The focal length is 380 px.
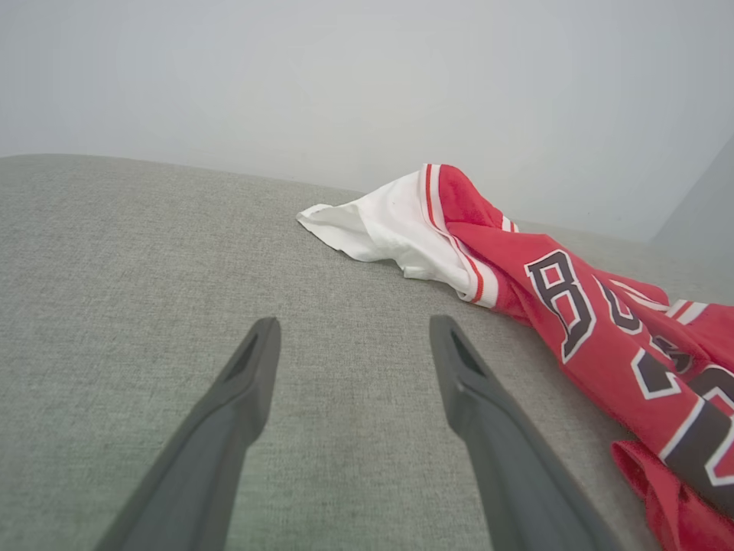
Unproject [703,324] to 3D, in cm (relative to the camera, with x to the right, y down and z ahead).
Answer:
(20.4, 3.0, 22.5)

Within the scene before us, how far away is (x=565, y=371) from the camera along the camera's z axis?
0.207 meters

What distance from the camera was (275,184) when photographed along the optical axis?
34.1 centimetres

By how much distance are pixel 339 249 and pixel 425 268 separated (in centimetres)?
6.3

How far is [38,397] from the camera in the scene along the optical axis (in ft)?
0.510

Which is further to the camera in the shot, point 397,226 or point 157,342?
point 397,226

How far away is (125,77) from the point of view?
430 millimetres

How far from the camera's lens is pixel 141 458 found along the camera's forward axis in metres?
0.146

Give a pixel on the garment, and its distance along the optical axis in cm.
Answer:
(599,307), 19.7 cm

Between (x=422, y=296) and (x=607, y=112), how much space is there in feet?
1.660

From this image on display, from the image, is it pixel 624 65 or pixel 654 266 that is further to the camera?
pixel 624 65

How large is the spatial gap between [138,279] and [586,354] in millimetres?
249

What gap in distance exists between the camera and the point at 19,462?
136mm

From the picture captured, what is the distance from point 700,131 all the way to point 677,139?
39 millimetres

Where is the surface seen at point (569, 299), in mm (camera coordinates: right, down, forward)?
(109, 13, 205)

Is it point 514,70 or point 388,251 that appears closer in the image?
point 388,251

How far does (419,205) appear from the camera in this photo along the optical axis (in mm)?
282

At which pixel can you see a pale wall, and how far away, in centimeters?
[362, 77], 47.0 centimeters

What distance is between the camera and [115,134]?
47.3cm
